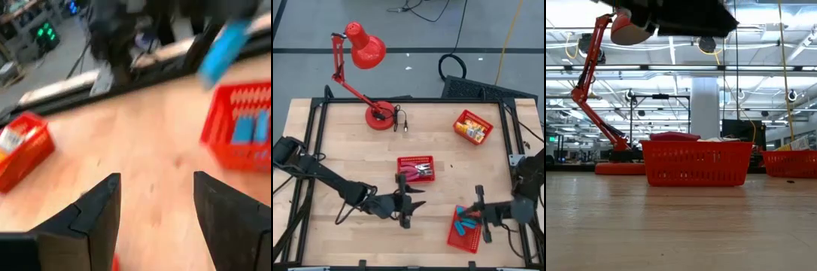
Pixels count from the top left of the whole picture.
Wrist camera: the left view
Estimate the real-world distance between the surface at 71,68 and the surface at 53,68.
=> 18.0 inches
How much farther from the viewer is the surface at 143,60 than the surface at 247,228?
=> 19.2 inches
How far off is the surface at 147,245 from the surface at 143,60?
=> 16.1 inches
Distance of the surface at 126,169 from the lens?
=> 14.1 inches
whether the surface at 147,245 is farther from the viewer than the surface at 53,68
Write 1 for yes and 0 for no.
=> 0
